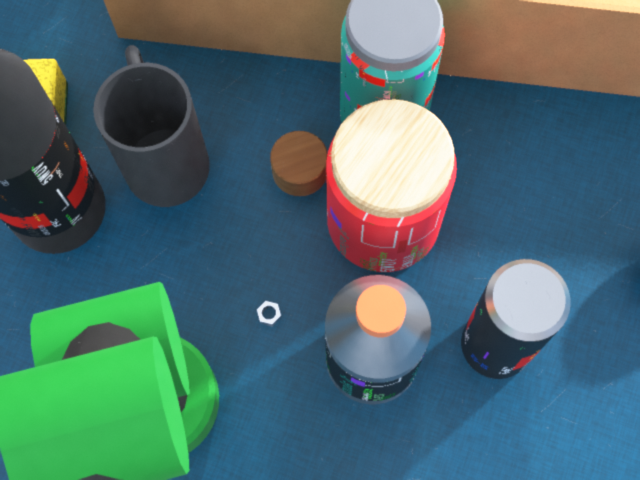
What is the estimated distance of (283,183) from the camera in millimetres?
774

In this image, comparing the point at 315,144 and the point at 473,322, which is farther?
the point at 315,144

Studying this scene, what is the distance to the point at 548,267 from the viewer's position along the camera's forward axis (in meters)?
0.633

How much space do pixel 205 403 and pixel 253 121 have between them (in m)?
0.238

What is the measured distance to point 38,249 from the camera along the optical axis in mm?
772

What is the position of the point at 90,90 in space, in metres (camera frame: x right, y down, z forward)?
(-0.188, -0.122, 0.822)

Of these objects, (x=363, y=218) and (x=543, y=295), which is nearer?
(x=543, y=295)

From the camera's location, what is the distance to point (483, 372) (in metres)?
0.730

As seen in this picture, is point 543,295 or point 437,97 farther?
point 437,97

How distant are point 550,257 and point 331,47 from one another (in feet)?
0.787

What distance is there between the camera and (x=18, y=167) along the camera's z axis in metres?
0.628

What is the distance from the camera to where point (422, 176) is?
65.4 cm

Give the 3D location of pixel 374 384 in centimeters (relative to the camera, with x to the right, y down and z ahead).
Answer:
(3.6, 9.5, 66.1)

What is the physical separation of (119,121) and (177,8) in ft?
0.338

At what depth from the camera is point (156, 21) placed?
80.4 cm

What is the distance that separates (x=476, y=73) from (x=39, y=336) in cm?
42.7

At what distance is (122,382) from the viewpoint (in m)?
0.456
